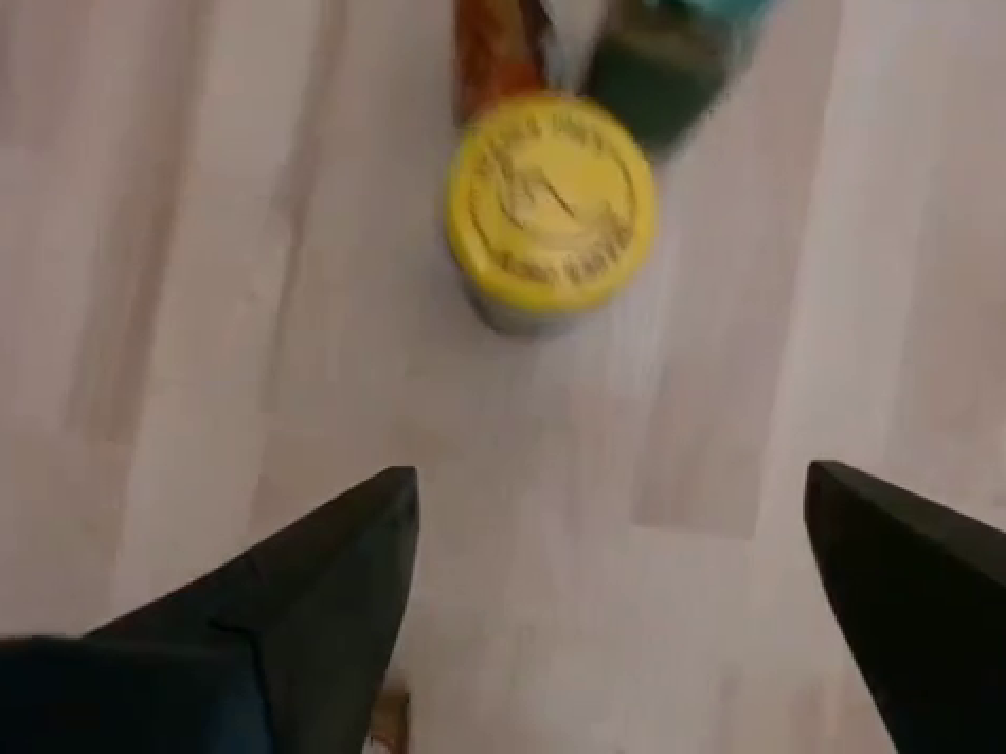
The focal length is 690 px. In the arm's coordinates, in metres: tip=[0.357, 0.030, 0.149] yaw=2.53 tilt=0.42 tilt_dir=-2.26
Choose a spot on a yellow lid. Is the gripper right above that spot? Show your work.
Yellow lid: at (551, 204)
Where the gripper would land: (559, 447)
Offset right in the image ≈ -0.008 m
Offset up in the image ≈ 0.059 m
Image right, in the arm's axes = (cos(yaw), sin(yaw)) = (cos(2.53), sin(2.53)) = (-0.819, 0.574)
Image up, in the arm's axes = (-sin(yaw), cos(yaw)) = (-0.574, -0.819)
Move = offset right × image right + offset up × image up = -0.008 × (-0.819, 0.574) + 0.059 × (-0.574, -0.819) = (-0.027, -0.053) m
New position = tip + move = (0.357, 0.030) + (-0.027, -0.053) = (0.330, -0.023) m
Length of the move = √((-0.027)² + (-0.053)²) = 0.059 m
Lined up (within 0.02 m)? 0.059 ≥ 0.02, so no
